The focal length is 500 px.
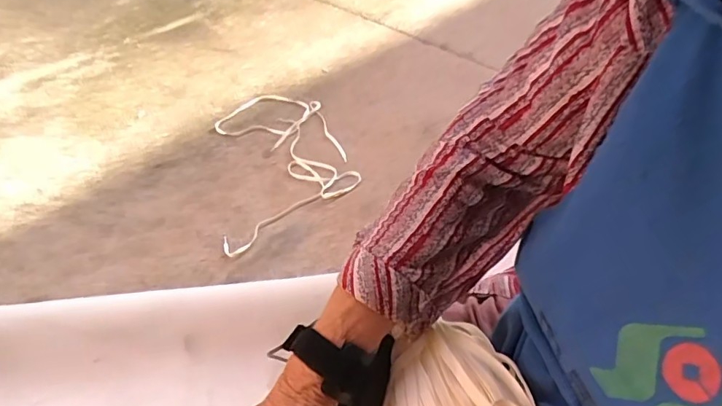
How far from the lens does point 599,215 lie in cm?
25.9

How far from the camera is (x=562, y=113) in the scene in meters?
0.29

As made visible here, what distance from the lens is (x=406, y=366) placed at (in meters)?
0.36

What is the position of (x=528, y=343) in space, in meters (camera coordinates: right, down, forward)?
(0.122, 0.103, 0.363)

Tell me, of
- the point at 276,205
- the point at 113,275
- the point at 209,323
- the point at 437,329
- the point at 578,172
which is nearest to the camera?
the point at 578,172

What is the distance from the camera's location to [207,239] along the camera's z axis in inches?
40.60

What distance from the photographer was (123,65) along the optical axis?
182.0 centimetres

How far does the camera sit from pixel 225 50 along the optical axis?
1.84 meters

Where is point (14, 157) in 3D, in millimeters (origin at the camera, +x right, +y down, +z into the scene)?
(-963, -127, 1365)

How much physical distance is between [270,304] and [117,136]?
2.829ft

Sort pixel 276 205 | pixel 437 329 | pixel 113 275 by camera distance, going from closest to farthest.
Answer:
pixel 437 329
pixel 113 275
pixel 276 205

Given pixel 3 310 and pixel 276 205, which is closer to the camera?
pixel 3 310

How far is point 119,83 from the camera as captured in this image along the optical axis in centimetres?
169.5

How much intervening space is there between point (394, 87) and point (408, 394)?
1.21 m

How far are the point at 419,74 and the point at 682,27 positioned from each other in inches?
53.44

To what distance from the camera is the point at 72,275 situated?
3.252ft

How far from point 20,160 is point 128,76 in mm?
511

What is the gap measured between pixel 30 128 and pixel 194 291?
998 mm

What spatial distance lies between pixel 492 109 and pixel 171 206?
960mm

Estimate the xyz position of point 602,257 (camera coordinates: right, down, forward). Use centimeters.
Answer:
(12.6, 2.9, 26.3)

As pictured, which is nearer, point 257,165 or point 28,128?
point 257,165

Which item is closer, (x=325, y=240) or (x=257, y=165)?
(x=325, y=240)

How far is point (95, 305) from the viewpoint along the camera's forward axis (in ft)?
2.75
